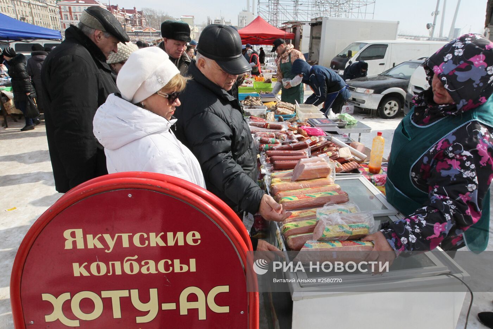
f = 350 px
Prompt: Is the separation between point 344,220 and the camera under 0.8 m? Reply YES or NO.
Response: NO.

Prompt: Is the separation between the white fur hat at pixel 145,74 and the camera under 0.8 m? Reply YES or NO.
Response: NO.

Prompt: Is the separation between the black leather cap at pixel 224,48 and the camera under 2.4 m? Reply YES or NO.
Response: YES.

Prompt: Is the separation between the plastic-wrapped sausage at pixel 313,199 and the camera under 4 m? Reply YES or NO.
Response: YES.

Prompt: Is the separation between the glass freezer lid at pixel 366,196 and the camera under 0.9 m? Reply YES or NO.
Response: NO.

